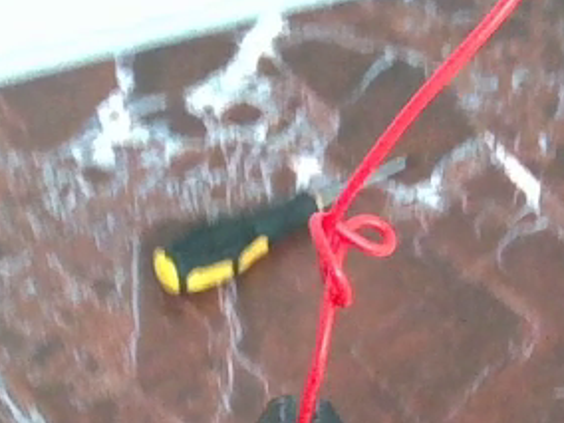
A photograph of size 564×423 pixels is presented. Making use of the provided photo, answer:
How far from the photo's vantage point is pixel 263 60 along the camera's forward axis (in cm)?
43.7

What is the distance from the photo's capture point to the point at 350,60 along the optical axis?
1.472 ft

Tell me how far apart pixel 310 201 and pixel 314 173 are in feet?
0.113

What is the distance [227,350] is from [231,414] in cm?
2.9

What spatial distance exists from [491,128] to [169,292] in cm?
20.6

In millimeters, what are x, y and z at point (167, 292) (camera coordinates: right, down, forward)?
(-50, 36, 341)

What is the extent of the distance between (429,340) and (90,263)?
0.155 m

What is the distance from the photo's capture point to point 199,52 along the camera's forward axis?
434 millimetres

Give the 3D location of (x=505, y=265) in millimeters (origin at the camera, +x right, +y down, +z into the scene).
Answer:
(110, 26, 378)

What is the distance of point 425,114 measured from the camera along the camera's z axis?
432 millimetres

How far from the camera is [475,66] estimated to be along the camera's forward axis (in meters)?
0.463

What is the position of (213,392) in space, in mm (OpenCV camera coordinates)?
(-28, 75, 315)

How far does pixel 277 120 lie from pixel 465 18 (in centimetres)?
15.3

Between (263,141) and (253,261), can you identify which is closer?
(253,261)

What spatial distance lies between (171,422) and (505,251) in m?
0.185

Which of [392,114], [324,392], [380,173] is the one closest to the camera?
[324,392]

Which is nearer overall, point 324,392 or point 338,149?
point 324,392

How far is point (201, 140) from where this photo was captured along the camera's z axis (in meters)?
0.397

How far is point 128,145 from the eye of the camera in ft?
1.271

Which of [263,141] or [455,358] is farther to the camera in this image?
[263,141]

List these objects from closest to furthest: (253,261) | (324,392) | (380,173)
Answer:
1. (324,392)
2. (253,261)
3. (380,173)

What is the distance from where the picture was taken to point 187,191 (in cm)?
37.6

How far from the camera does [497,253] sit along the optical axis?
0.382 metres
